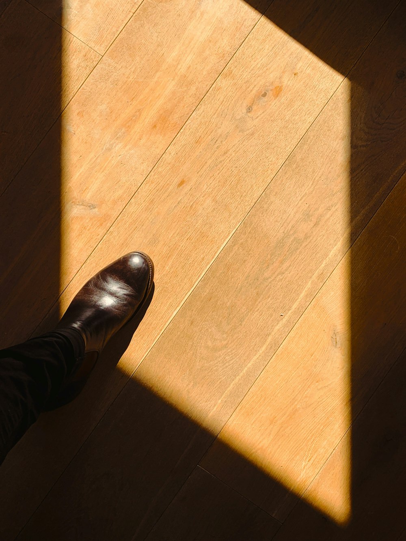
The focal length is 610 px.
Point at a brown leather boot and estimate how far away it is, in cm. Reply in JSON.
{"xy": [103, 314], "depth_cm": 95.8}
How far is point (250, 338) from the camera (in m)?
0.978
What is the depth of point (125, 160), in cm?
98.5
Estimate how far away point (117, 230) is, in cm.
98.4
